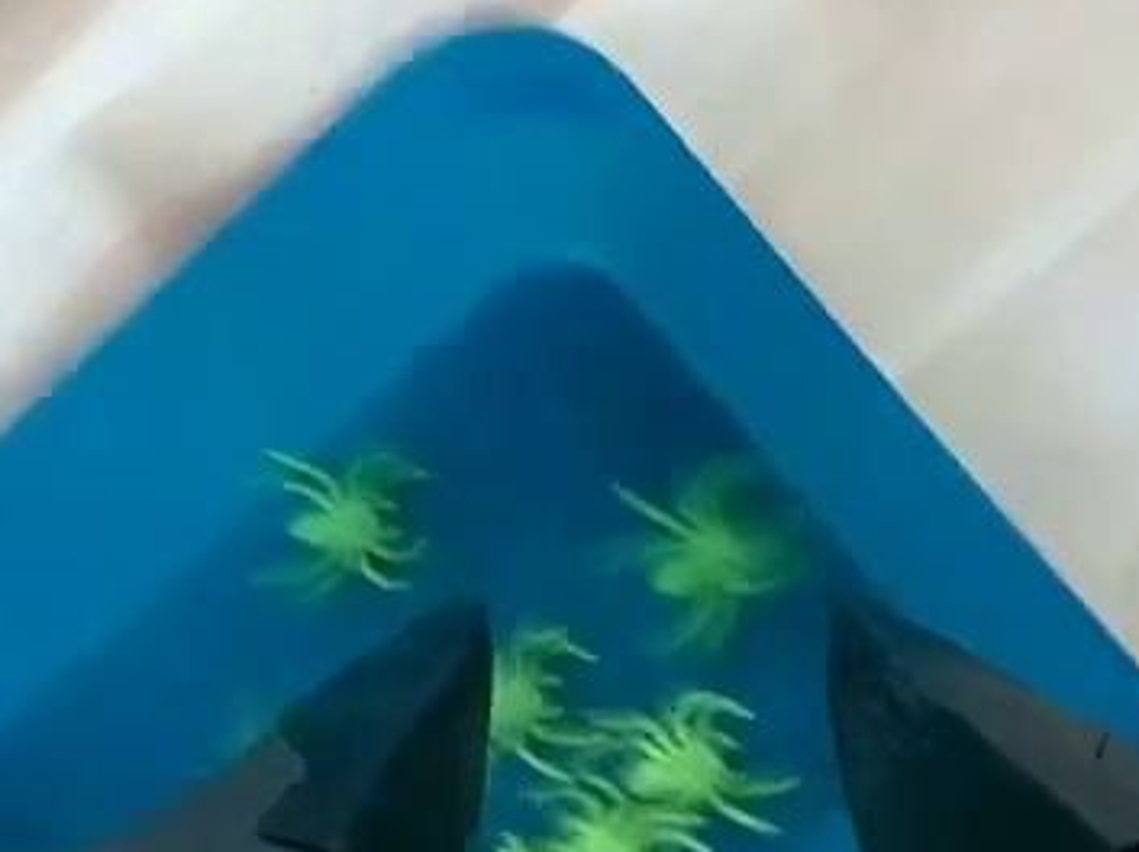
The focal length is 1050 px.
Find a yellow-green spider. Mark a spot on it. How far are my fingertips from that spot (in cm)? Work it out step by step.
Where the fingertips would meet: pixel (671, 653), depth ≈ 11.0 cm
Yellow-green spider: pixel (679, 747), depth ≈ 17.8 cm
Ahead = object depth − fingertip depth = 17.8 − 11.0 = 6.8 cm
Right of the fingertips ≈ 0.8 cm
Down from the fingertips ≈ 2.8 cm
Distance = √(ahead² + right² + down²) = √(6.8² + 0.8² + 2.8²) = 7.4 cm
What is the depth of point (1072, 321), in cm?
17.4
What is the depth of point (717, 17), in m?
0.181
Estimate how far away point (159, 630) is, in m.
0.186
